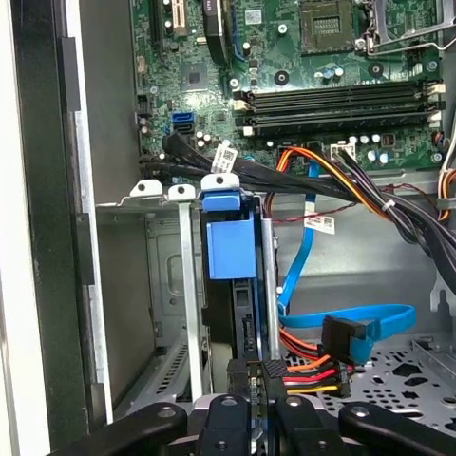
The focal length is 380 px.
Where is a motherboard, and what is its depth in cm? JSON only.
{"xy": [258, 76], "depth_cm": 30.5}
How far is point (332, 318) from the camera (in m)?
0.195
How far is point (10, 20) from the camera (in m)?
0.157
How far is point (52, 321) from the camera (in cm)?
16.1
